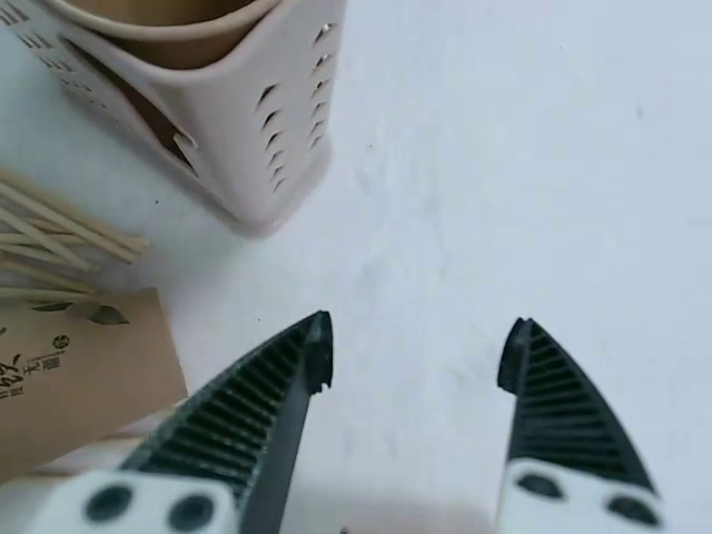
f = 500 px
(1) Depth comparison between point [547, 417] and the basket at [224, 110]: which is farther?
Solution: The basket at [224, 110] is further.
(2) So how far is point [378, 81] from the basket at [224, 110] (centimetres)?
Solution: approx 18.1 centimetres
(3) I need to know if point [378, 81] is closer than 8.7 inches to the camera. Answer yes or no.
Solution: No.
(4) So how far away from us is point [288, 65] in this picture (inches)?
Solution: About 5.7 inches from the camera.
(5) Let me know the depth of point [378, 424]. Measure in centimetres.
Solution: Maybe 25.8 centimetres.
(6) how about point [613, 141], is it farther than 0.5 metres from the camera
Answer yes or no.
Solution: No.
